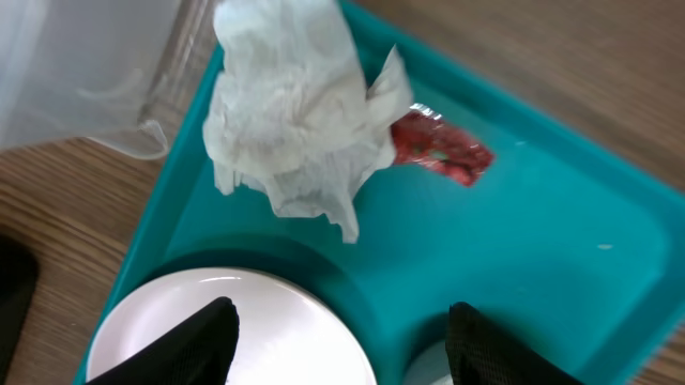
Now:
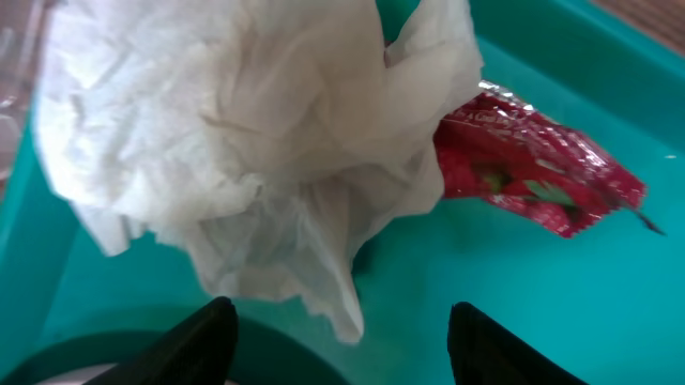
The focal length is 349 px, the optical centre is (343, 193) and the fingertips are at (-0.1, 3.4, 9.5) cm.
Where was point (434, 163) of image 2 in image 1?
[389, 143]
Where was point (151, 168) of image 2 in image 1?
[252, 148]
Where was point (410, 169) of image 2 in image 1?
[379, 146]
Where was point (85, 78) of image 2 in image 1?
[229, 104]
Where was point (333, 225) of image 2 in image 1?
[342, 176]
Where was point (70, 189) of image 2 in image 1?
[218, 156]
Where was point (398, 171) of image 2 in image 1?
[373, 147]
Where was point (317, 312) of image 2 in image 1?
[334, 222]
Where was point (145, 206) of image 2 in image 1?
[248, 166]
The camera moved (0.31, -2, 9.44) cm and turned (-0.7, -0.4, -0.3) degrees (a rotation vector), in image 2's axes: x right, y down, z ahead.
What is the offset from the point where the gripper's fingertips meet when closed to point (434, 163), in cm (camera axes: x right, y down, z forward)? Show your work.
Match in image 1: (389, 143)
Lens distortion: small
Corrected for the turn = (389, 143) rotated by (0.7, 0.4, 0.3) degrees = (392, 139)
Disparity in x = 392 − 434 = -42 px
Pixels from centre = 392 − 343 = 49 px
Depth = (focal length × move right − pixels from centre × move ahead) ÷ disparity = (349 × 0.31 − 49 × 9.44) ÷ (-42) = (108.19 − 462.56) ÷ (-42) = -354.37 ÷ (-42) = 8.4 cm
Right of the camera = (x − centre x) × depth ÷ focal length = (434 − 343) × 8.4 ÷ 349 = 2.2 cm
Down from the camera = (y − centre y) × depth ÷ focal length = (163 − 193) × 8.4 ÷ 349 = -0.7 cm
Offset = (right, down, depth) − fingertips = (2.2, -0.7, 8.4) − (-0.1, 3.4, 9.5) = (2.3, -4.1, -1.1) cm
Would closing now pinch that exact spot? no
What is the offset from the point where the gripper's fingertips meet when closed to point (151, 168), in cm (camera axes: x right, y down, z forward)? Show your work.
Match in image 1: (252, 148)
Lens distortion: small
Corrected for the turn = (252, 148) rotated by (0.7, 0.4, 0.3) degrees = (255, 143)
Disparity in x = 255 − 151 = 104 px
Pixels from centre = 255 − 343 = -88 px
Depth = (focal length × move right − pixels from centre × move ahead) ÷ disparity = (349 × 0.31 − (-88) × 9.44) ÷ 104 = (108.19 − (-830.72)) ÷ 104 = 938.91 ÷ 104 = 9.0 cm
Right of the camera = (x − centre x) × depth ÷ focal length = (151 − 343) × 9.0 ÷ 349 = -5.0 cm
Down from the camera = (y − centre y) × depth ÷ focal length = (168 − 193) × 9.0 ÷ 349 = -0.6 cm
Offset = (right, down, depth) − fingertips = (-5.0, -0.6, 9.0) − (-0.1, 3.4, 9.5) = (-4.9, -4.0, -0.5) cm
Would closing now pinch that exact spot? no
